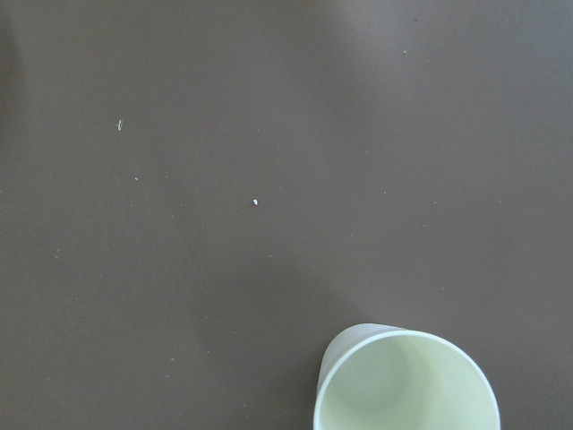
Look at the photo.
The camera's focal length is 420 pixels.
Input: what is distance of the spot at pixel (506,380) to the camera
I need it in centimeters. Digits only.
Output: 25.2
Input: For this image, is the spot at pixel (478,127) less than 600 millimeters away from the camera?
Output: yes
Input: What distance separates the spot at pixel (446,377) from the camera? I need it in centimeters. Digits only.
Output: 20.7
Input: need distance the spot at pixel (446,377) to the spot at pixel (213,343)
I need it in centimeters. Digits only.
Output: 13.3
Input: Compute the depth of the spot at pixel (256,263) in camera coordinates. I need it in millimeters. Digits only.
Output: 260
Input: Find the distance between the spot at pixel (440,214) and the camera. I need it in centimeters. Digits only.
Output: 26.3
